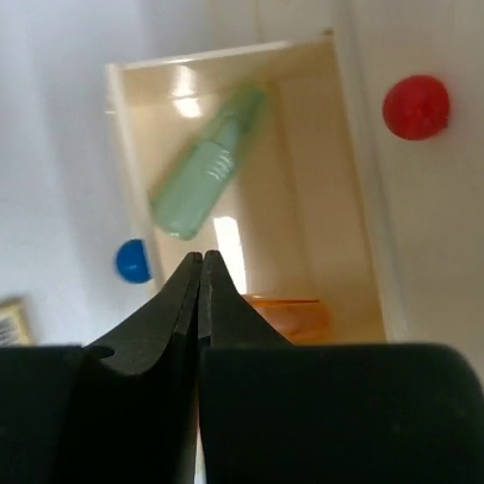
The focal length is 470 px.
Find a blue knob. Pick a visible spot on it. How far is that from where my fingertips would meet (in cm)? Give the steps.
Where the fingertips would meet: pixel (205, 262), depth ≈ 14.9 cm
Blue knob: pixel (132, 260), depth ≈ 19.5 cm
Forward = object depth − fingertip depth = 19.5 − 14.9 = 4.6 cm
Right of the fingertips ≈ -3.1 cm
Down from the fingertips ≈ 0.5 cm
Total distance = √(forward² + right² + down²) = √(4.6² + (-3.1)² + 0.5²) = 5.6 cm
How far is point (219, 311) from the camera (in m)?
0.095
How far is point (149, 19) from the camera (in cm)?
31.4
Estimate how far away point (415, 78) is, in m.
0.137
